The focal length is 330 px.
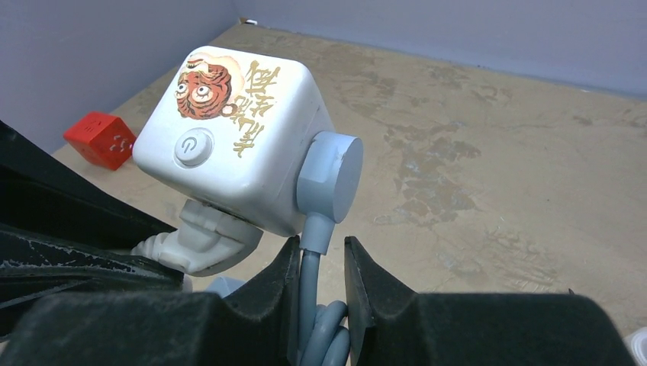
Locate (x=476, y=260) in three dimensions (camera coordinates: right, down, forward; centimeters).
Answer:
(14.8, 7.4, 33.3)

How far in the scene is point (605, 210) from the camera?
1.143ft

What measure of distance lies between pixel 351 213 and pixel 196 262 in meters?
0.270

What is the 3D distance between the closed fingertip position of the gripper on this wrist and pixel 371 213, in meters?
0.243

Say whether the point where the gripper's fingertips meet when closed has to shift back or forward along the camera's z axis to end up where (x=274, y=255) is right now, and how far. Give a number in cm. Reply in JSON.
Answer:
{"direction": "forward", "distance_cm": 21.9}

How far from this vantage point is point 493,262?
1.081 feet

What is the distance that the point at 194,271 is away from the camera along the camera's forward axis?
0.433 feet

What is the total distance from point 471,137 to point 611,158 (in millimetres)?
159

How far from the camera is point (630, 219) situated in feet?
1.112

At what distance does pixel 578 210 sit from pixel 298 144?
367 mm

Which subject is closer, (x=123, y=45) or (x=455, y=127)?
(x=455, y=127)

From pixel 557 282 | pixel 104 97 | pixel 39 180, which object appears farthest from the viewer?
pixel 104 97

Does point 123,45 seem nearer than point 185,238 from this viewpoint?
No

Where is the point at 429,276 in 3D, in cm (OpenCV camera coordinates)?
(9.9, 8.9, 33.0)

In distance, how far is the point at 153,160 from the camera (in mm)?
115

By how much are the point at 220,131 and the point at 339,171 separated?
0.143ft

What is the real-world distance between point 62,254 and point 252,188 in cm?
6.7

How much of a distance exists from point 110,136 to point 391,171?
39.9 centimetres

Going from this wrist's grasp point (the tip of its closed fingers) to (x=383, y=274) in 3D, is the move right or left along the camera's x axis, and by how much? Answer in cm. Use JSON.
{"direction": "right", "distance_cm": 1.7}

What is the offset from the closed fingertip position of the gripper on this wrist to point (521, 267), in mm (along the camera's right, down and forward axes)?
(190, 52, 175)

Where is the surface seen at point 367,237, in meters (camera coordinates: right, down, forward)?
(0.042, 0.055, 0.367)

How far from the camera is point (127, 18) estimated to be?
1.930ft

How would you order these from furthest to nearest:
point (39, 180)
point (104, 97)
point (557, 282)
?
1. point (104, 97)
2. point (557, 282)
3. point (39, 180)

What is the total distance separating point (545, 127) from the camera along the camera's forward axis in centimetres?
43.3

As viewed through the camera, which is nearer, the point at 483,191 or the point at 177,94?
the point at 177,94

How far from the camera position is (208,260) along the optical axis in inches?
5.12

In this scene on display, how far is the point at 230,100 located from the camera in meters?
0.116
